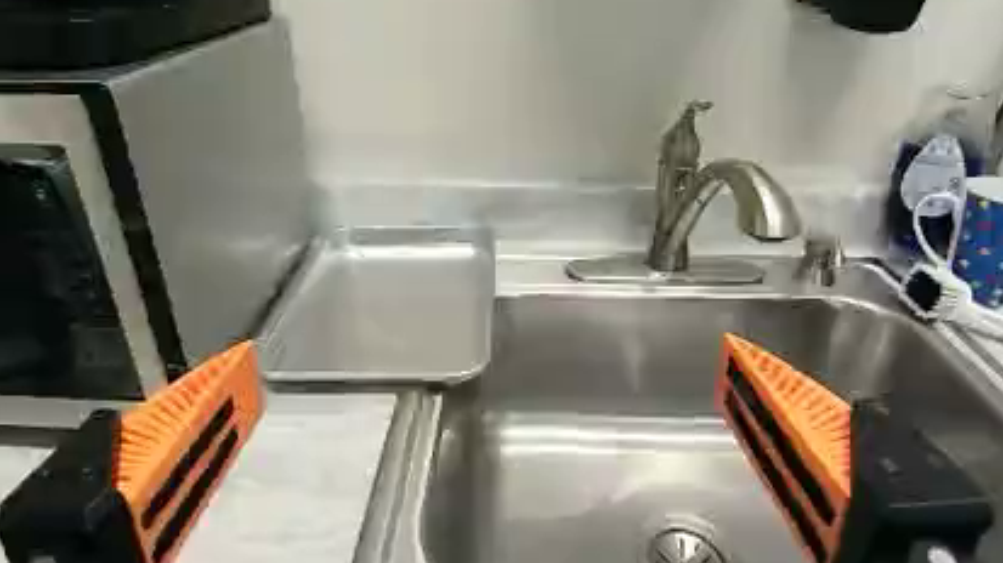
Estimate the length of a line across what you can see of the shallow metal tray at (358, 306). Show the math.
True size ≈ 25.7 cm
Endpoints: (280, 306), (491, 306)
Size in pixels = 491 - 280 = 211 px
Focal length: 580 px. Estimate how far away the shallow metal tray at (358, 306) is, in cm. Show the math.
Distance from the camera = focal length × true size / size in pixels = 580 × 25.7 / 211 = 70.6 cm
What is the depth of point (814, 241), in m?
0.733
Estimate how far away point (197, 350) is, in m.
0.507
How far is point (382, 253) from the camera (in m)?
0.824
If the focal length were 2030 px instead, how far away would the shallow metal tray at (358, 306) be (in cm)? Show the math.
Distance from the camera = focal length × true size / size in pixels = 2030 × 25.7 / 211 = 247.3 cm
